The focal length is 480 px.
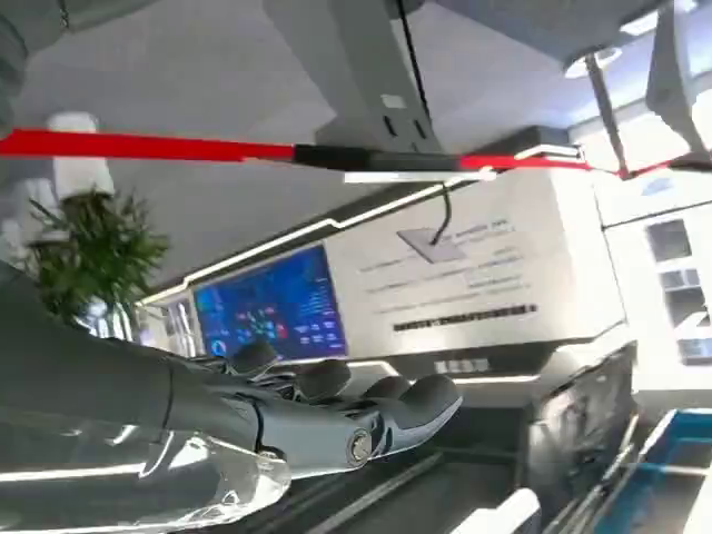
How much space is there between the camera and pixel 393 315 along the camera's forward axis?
18.091 ft

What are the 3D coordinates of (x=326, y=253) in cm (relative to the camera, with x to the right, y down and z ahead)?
(-36.5, -16.6, 577.0)

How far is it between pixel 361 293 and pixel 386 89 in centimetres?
469.7

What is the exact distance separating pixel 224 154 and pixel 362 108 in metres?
0.350

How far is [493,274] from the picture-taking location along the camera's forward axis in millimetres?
5082

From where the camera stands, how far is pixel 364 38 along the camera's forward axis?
1.025 meters

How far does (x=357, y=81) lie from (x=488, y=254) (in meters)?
4.359

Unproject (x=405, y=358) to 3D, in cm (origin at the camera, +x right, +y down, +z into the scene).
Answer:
(54.4, 103.4, 547.5)

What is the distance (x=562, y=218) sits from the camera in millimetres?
4755

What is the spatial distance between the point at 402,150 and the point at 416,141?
6.3cm

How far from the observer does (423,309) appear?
537.0 cm

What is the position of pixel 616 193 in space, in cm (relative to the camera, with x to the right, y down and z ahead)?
(261.1, -74.5, 503.8)

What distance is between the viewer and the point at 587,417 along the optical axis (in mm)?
2701

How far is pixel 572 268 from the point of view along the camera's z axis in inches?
187.17

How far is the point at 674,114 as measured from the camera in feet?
9.329

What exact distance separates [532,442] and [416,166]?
5.696 feet

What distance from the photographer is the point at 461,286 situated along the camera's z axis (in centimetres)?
520.8
